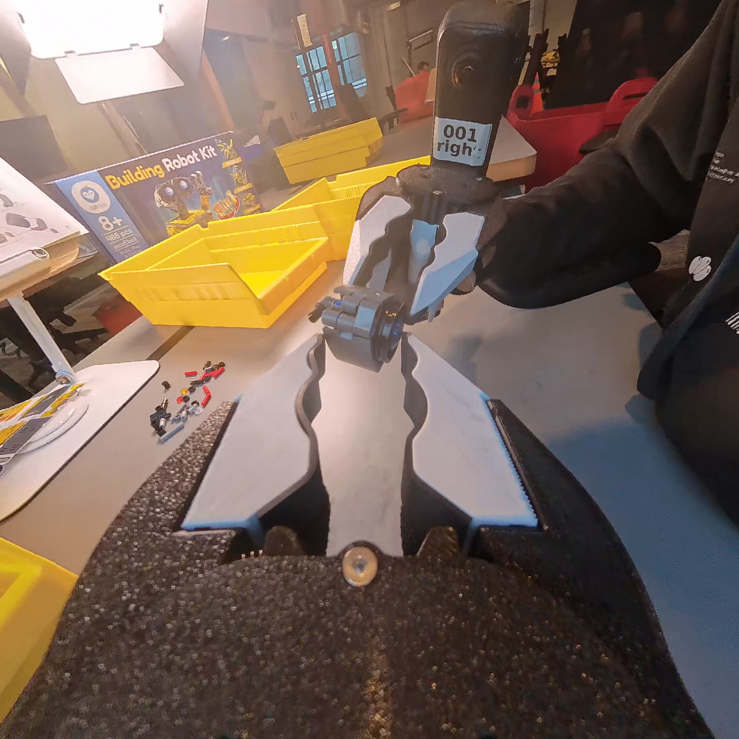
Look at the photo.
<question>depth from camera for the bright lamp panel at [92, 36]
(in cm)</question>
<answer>49.7 cm</answer>
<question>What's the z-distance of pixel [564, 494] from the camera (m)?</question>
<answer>0.068 m</answer>
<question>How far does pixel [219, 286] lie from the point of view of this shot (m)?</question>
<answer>0.400 m</answer>
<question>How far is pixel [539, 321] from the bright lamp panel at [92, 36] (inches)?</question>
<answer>31.7 in</answer>
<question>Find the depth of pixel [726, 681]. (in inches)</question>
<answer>4.9 in</answer>
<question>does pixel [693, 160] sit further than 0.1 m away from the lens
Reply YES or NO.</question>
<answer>YES</answer>
